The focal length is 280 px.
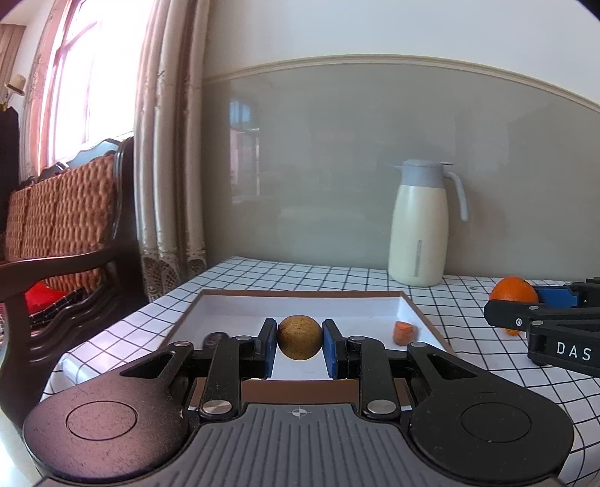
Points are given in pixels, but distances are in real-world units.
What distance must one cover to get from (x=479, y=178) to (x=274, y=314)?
0.593 m

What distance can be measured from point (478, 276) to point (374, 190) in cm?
35.7

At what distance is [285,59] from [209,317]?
2.307 feet

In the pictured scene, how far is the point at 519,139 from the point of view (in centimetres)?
51.9

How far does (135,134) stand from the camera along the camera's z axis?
0.668m

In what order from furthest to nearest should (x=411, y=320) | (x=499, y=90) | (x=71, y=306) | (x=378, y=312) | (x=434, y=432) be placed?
1. (x=71, y=306)
2. (x=499, y=90)
3. (x=378, y=312)
4. (x=411, y=320)
5. (x=434, y=432)

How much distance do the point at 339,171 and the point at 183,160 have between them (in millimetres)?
425

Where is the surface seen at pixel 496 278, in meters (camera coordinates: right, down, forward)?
(0.521, 0.050, 0.611)

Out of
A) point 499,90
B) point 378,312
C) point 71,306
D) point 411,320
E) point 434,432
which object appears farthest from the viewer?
point 71,306

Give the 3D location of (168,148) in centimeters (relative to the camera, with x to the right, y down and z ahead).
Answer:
(-35.4, -30.0, 65.9)

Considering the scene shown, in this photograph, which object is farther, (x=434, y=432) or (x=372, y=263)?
(x=372, y=263)

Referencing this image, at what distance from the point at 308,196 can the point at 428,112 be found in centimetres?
39.2

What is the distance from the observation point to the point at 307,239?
75.4cm

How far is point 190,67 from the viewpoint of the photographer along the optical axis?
2.037ft

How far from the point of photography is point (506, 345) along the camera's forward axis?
33.6 cm

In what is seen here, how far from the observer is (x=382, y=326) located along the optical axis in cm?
42.2

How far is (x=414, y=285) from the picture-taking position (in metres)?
0.579

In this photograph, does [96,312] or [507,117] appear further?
[96,312]

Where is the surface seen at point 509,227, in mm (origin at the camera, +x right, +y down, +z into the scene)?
(554, -83, 587)

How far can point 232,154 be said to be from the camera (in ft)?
2.475

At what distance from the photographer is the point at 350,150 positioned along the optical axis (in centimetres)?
66.5

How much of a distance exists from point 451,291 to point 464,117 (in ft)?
1.438

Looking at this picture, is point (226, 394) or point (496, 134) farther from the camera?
point (496, 134)
